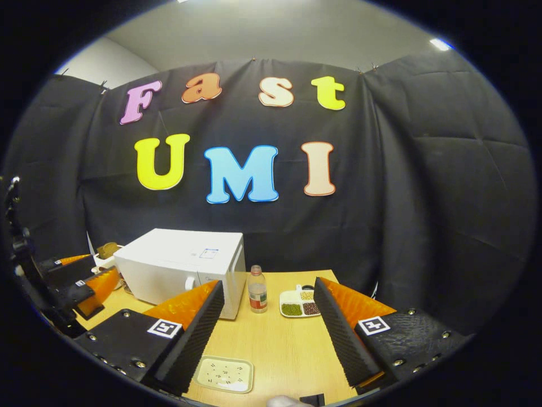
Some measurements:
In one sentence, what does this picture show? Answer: It shows a fisheye view over a gripper of a wooden table with a white microwave, a bottle and dishes, in front of a black curtain decorated with colourful letters.
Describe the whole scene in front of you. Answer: A light wooden table holds a white microwave, a clear bottle, a divided dish with small portions in it, and a pale tray nearer to you. Behind it hangs a black curtain with large colourful letters reading 'Fast UMI'. Your gripper's dark and orange fingers reach in from the lower part of the view.
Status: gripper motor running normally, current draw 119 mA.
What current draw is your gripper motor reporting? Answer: The gripper motor is reporting a current draw of 119 mA.
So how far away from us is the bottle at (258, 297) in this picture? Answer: 19.2 inches
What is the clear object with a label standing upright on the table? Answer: It is a clear plastic bottle.
